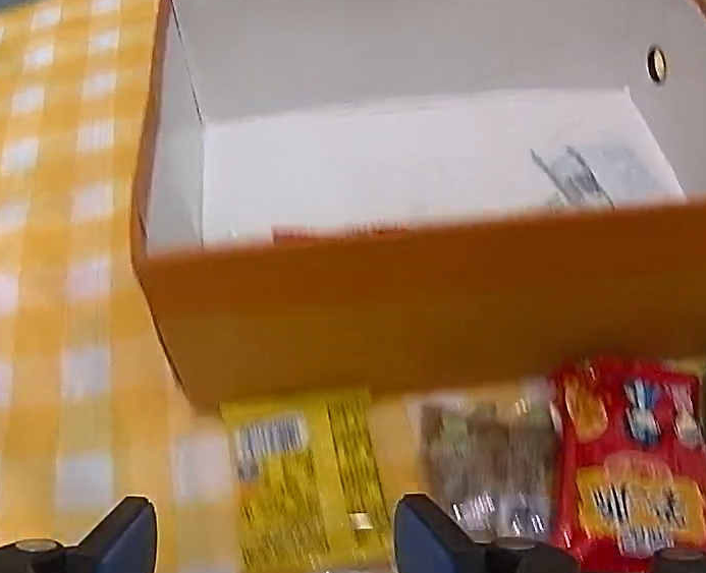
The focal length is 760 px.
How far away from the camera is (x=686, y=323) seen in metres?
0.332

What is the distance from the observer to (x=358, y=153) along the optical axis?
0.460m

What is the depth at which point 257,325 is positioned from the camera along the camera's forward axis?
30.0 cm

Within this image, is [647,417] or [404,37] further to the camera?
[404,37]

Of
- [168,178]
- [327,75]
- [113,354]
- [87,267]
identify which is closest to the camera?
[168,178]

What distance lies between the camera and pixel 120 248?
0.424 meters

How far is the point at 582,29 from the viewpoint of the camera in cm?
45.0

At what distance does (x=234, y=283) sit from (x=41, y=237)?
214 millimetres

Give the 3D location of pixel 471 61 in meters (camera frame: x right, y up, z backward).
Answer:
(0.076, 0.142, -0.464)

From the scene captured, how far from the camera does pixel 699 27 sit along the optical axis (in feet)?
1.234

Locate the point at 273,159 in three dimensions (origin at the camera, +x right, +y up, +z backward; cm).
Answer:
(-4.8, 7.8, -46.0)

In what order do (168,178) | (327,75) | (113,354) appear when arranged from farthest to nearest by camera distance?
(327,75) → (113,354) → (168,178)

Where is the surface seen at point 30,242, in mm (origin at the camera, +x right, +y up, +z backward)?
(-194, 28, -430)

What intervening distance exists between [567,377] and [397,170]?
0.179 metres

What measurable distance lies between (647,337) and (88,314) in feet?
0.942

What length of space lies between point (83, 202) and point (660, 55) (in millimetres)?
372

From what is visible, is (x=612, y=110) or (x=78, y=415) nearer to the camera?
(x=78, y=415)

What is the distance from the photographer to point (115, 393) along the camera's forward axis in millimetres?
364

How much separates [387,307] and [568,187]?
186 mm

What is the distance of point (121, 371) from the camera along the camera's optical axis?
371 mm

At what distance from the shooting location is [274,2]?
0.414 meters

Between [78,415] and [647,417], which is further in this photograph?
[78,415]

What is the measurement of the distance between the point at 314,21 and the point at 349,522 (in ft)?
0.930
